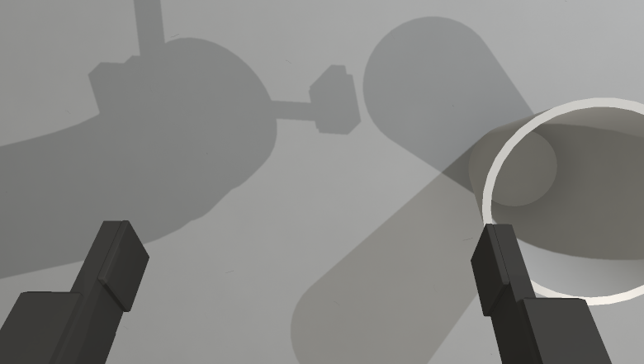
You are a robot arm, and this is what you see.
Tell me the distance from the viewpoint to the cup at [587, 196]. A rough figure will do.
208mm
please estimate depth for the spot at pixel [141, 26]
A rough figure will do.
279mm
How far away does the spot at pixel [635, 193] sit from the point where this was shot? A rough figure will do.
175mm
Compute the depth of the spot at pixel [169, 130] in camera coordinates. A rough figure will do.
287mm
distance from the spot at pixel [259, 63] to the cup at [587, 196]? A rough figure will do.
196mm
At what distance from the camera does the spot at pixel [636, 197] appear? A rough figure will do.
174mm
